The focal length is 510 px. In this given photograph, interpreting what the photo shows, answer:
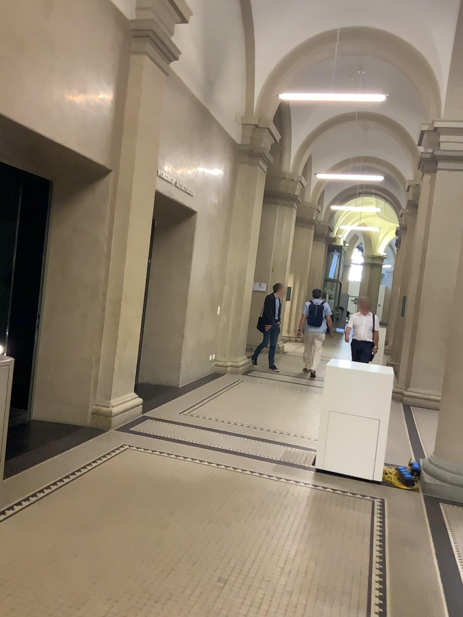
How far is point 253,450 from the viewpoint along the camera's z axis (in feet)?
16.3

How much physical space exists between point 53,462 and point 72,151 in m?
2.71

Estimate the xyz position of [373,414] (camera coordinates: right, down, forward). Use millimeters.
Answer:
(1294, 1020, 4633)

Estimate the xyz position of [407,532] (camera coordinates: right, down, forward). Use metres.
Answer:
(1.24, 1.62, 3.60)

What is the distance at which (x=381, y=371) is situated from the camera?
4680 mm

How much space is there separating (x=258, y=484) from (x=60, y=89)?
3.74 meters

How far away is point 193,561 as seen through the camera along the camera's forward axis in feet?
9.68

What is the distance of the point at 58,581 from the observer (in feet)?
8.61

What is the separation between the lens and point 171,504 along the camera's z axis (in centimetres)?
368

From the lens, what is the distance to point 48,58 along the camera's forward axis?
4.17 metres

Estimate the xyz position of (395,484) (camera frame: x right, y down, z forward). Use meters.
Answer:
(1.46, 1.62, 4.54)

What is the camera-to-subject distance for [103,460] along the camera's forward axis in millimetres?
4348

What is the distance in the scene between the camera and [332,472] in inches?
183

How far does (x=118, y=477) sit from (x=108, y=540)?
0.98m

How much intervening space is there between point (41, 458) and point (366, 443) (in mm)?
2837

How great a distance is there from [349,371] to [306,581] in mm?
2181

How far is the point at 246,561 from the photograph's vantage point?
9.89 feet
